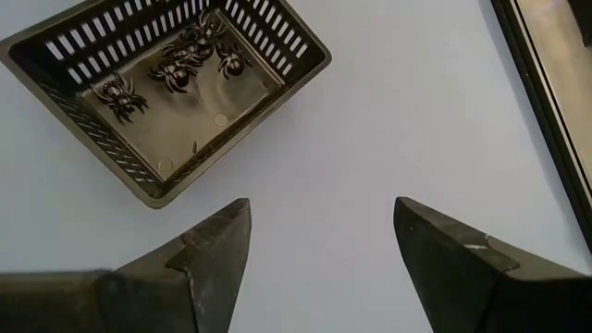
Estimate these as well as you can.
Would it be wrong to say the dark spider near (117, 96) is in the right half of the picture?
yes
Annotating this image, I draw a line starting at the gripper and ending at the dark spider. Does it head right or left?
left
